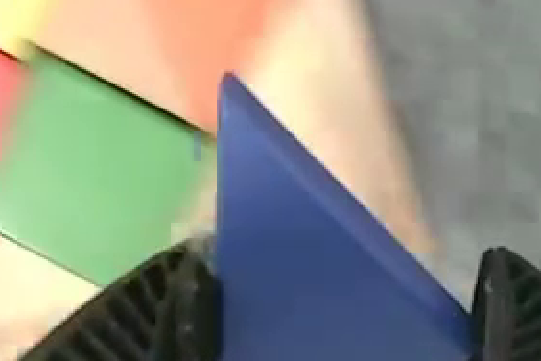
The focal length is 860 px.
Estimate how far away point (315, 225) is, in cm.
11.7
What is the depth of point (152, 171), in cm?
16.5
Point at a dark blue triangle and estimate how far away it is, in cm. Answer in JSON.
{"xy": [304, 294], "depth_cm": 12.1}
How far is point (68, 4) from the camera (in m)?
0.160
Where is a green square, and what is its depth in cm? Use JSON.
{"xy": [93, 179], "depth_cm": 16.5}
